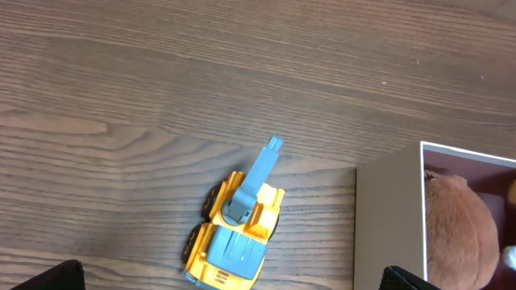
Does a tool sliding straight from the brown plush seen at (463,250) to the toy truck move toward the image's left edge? yes
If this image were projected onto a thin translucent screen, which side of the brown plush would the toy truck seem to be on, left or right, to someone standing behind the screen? right
